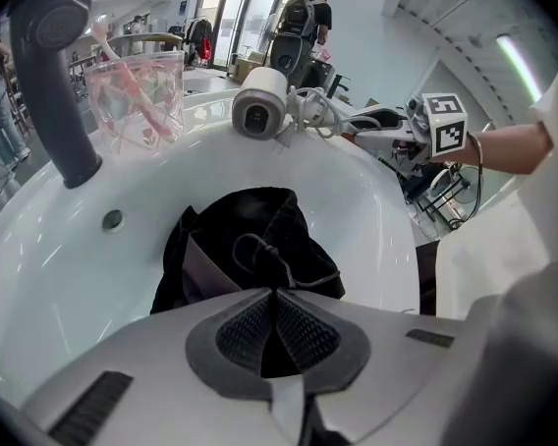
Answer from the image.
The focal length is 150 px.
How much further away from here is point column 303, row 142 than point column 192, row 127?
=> 9.0 cm
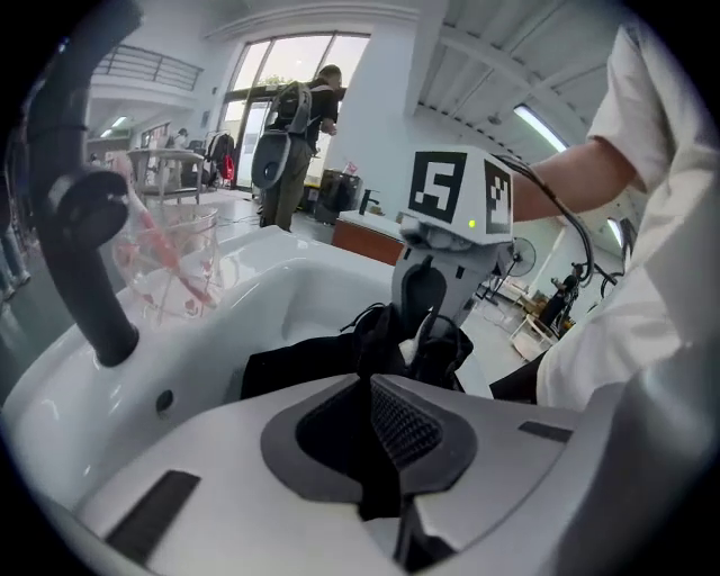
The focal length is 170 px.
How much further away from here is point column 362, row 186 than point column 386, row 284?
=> 247.5 cm
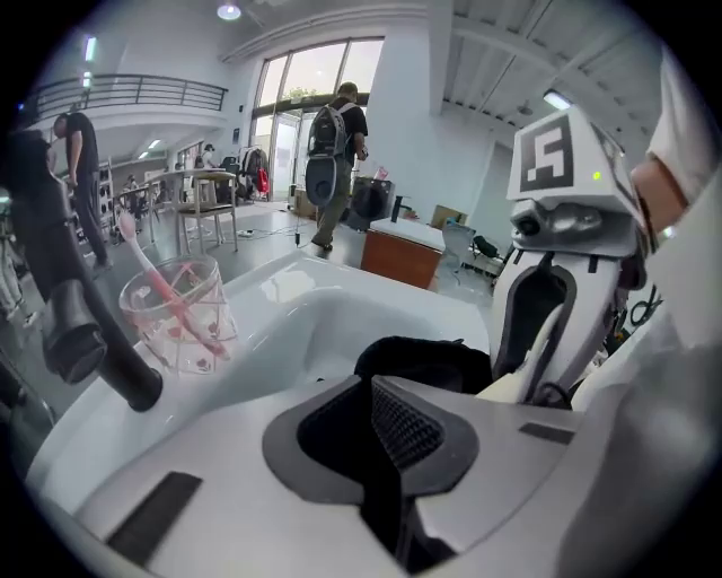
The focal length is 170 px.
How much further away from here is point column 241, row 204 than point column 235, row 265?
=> 207.9 cm
